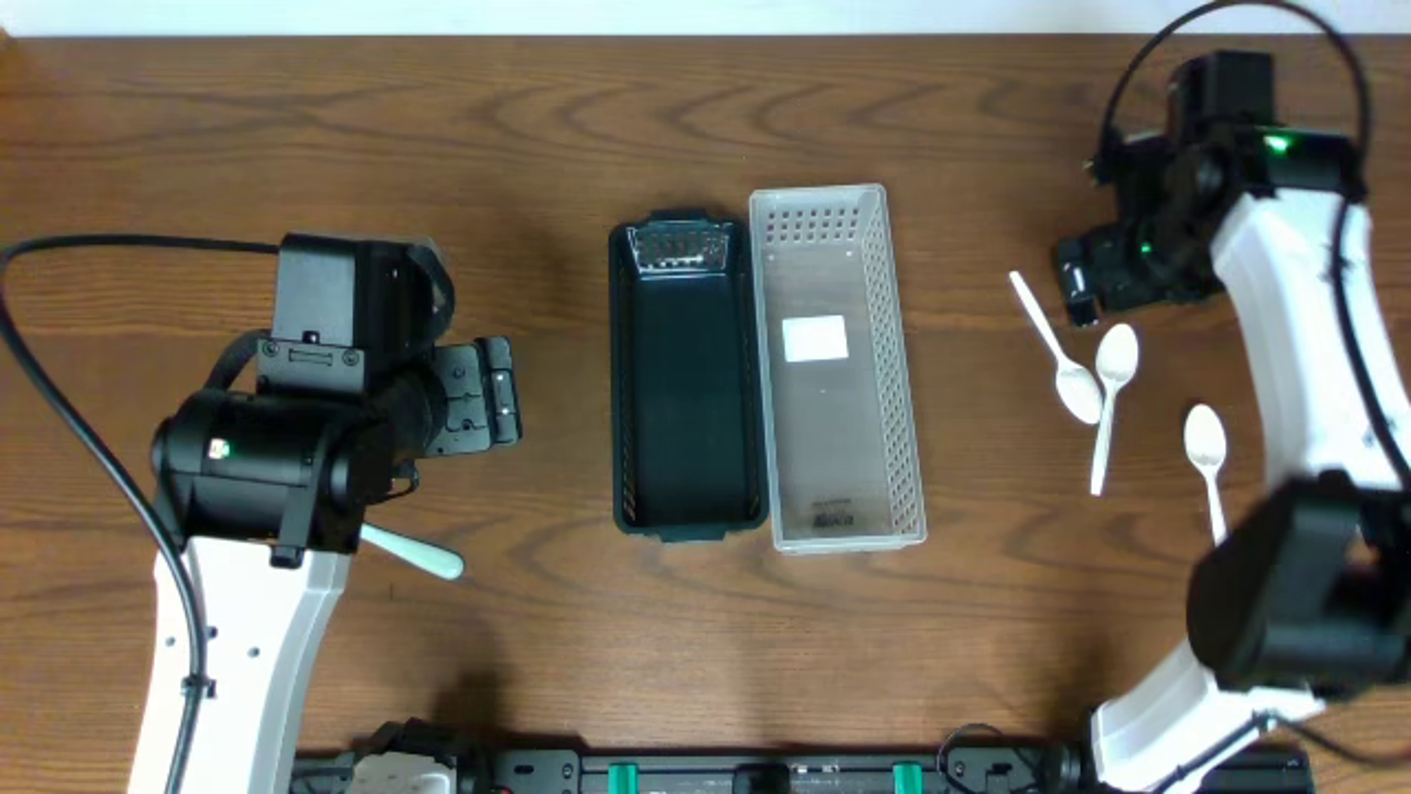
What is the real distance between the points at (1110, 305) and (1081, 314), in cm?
3.0
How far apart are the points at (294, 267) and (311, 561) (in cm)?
13.6
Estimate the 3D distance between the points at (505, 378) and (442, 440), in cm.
5.2
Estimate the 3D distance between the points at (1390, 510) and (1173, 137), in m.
0.294
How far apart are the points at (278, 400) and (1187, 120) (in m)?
0.566
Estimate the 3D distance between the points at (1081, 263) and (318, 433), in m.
0.572
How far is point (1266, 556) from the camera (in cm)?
45.5
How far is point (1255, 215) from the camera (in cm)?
53.2
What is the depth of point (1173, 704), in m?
0.585
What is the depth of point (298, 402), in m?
0.426
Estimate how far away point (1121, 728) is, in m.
0.656
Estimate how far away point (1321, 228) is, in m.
0.523
